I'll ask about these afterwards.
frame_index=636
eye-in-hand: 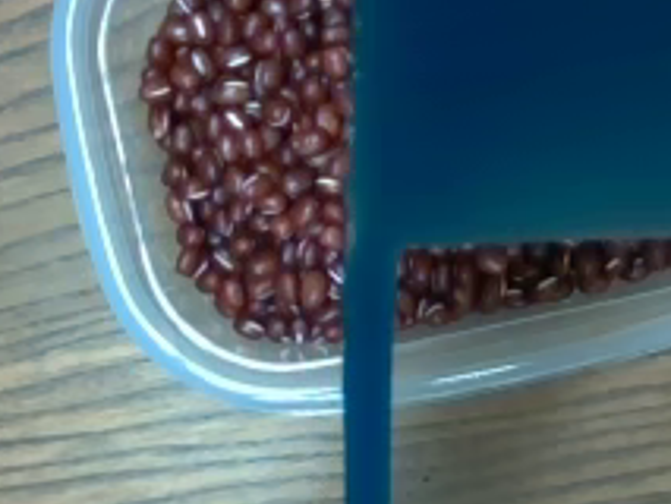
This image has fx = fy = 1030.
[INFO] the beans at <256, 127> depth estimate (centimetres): 23
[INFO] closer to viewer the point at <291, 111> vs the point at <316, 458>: point at <291, 111>
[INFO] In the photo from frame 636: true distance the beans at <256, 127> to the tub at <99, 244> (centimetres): 5
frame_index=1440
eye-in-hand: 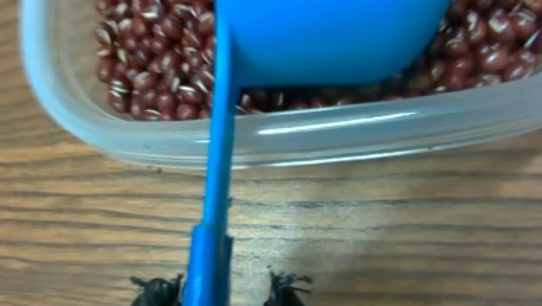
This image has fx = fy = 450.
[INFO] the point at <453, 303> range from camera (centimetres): 16
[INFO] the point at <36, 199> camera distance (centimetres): 20
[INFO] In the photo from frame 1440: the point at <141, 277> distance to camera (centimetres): 18
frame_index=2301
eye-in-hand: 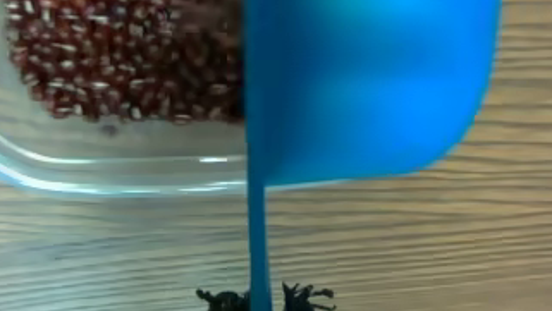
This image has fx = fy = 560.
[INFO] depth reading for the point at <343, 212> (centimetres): 28
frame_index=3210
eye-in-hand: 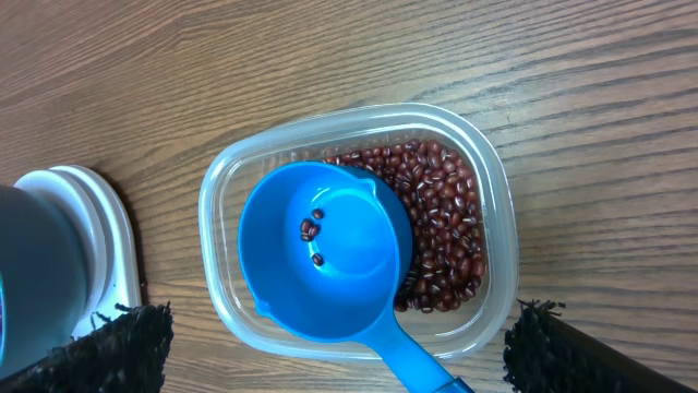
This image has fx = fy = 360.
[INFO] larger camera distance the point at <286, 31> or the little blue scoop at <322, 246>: point at <286, 31>
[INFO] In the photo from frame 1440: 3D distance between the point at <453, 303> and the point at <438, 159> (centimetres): 5
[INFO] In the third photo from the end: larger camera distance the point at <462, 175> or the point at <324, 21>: point at <462, 175>
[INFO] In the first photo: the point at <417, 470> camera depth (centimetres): 28
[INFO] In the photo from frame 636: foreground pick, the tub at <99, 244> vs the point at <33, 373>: tub at <99, 244>
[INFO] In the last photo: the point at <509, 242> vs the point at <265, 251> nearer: point at <509, 242>
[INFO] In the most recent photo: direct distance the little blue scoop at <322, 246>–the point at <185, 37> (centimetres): 21
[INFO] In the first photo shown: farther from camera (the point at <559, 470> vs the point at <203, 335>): point at <559, 470>
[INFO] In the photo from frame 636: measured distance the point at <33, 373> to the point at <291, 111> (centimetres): 11
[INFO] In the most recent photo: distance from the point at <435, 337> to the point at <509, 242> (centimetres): 6
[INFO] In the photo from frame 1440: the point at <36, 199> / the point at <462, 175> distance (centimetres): 18
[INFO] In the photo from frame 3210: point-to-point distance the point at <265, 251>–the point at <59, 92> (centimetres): 32
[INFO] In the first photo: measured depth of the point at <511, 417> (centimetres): 28
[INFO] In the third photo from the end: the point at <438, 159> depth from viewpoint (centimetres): 17
